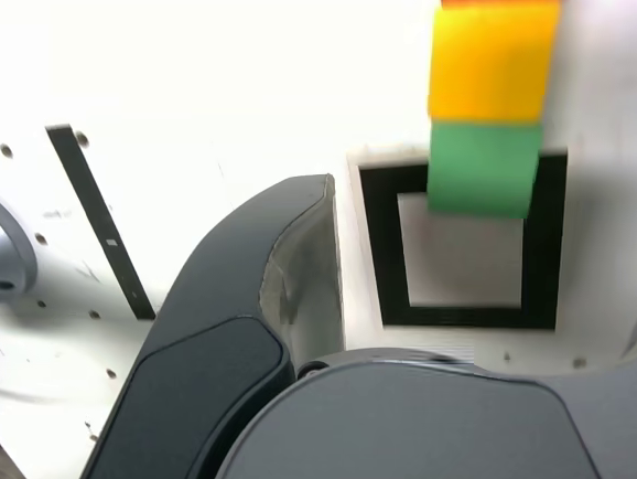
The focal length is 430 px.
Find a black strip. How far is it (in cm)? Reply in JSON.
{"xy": [66, 147], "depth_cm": 26.5}
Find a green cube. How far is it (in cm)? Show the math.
Pixel: (481, 163)
Endpoints: (428, 164), (535, 171)
Apparent size = √((535 - 428)² + (171 - 164)²) = 107 px
True size ≈ 4.0 cm
Distance from the camera = focal length × true size / apparent size = 430 × 4.0 / 107 = 16.1 cm
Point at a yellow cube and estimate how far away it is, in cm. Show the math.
Pixel: (493, 42)
Endpoints: (433, 52), (549, 60)
Apparent size = √((549 - 433)² + (60 - 52)²) = 116 px
True size ≈ 4.0 cm
Distance from the camera = focal length × true size / apparent size = 430 × 4.0 / 116 = 14.8 cm
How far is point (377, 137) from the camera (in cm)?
21.3
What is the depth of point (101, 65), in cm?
23.2
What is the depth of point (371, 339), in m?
0.275
